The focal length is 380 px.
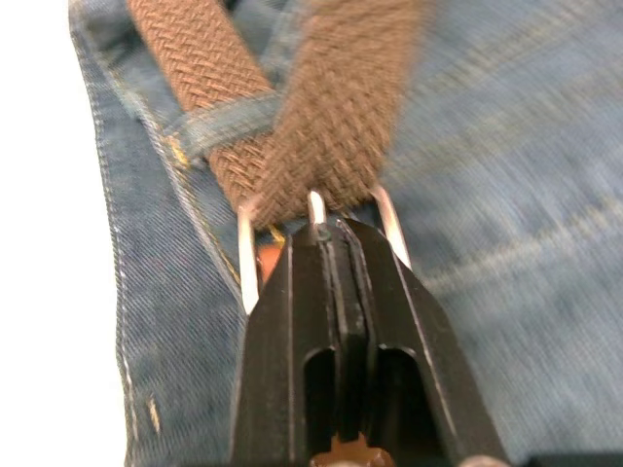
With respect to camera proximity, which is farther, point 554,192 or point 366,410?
point 554,192

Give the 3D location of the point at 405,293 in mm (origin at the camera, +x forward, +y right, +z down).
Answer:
(65, 16, 10)

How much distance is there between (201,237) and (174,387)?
0.139 feet

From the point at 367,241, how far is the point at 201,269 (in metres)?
0.059

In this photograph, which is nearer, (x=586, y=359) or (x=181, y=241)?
(x=586, y=359)

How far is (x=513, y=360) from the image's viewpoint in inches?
3.56

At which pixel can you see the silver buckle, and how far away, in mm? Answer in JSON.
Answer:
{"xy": [314, 205], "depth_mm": 88}

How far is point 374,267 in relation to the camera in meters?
0.068

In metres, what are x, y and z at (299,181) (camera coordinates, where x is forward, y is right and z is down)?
(0.091, -0.003, -0.012)

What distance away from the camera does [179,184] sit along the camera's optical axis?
127 mm

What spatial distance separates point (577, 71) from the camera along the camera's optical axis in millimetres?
124

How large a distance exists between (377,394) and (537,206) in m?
0.074

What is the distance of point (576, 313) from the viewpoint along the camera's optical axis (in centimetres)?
9.2

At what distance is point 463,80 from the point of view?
0.431 ft

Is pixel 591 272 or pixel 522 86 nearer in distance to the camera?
pixel 591 272

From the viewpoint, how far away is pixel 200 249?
0.118 metres

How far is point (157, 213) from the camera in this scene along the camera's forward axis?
0.129 metres

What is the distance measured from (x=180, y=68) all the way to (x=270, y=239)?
74 mm
